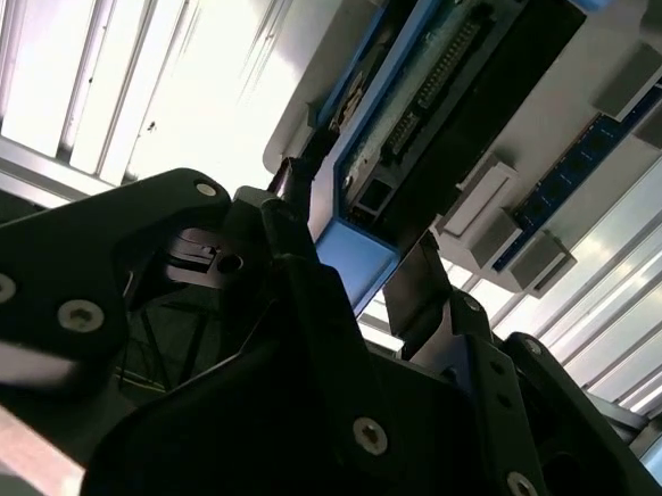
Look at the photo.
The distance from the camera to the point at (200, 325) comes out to one hundred thirty-three centimetres.
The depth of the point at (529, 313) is thirty-five centimetres.
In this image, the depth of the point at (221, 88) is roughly twenty-five centimetres.
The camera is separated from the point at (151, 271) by ten centimetres.
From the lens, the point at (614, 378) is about thirty-nine centimetres away.
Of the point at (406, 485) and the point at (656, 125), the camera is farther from the point at (656, 125).
